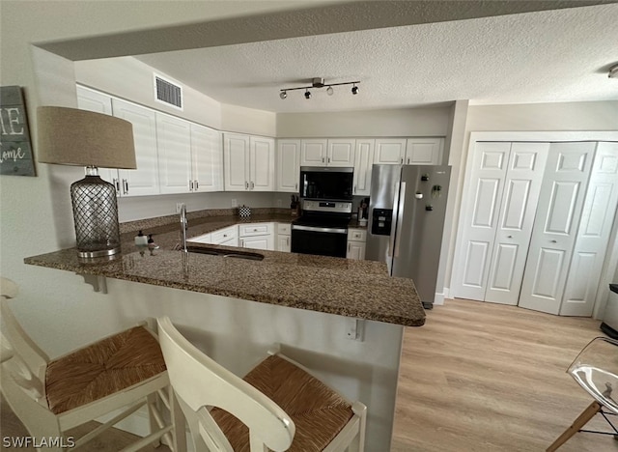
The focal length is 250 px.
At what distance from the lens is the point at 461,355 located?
2289mm

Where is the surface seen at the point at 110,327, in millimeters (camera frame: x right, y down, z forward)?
(-1130, 580, 1401)

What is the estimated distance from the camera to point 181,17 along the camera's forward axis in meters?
0.91

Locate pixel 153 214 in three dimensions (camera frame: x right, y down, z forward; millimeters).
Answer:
(-1832, -130, 2893)

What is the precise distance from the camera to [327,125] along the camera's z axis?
145 inches

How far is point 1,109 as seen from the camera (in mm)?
1230

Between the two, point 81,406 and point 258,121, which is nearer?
point 81,406

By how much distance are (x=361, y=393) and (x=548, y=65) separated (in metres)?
2.88

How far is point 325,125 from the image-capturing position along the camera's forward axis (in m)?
3.70

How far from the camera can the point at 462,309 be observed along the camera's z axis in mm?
3180

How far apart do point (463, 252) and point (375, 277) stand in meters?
2.96

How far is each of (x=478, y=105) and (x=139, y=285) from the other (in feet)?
12.9

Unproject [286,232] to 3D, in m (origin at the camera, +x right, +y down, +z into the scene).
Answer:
(-0.34, 0.09, 3.69)

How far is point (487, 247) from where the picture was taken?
3.33 m

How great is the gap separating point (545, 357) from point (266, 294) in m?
2.94

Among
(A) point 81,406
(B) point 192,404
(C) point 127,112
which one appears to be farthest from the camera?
(C) point 127,112

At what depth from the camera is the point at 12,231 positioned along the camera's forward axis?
1362mm

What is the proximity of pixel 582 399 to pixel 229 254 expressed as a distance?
288 cm

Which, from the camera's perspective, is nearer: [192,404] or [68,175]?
[192,404]

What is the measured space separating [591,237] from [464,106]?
217cm

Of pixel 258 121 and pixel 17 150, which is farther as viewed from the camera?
pixel 258 121

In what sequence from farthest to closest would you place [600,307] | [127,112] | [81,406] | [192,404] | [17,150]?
[600,307] > [127,112] > [17,150] > [81,406] > [192,404]

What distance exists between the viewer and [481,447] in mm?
1487
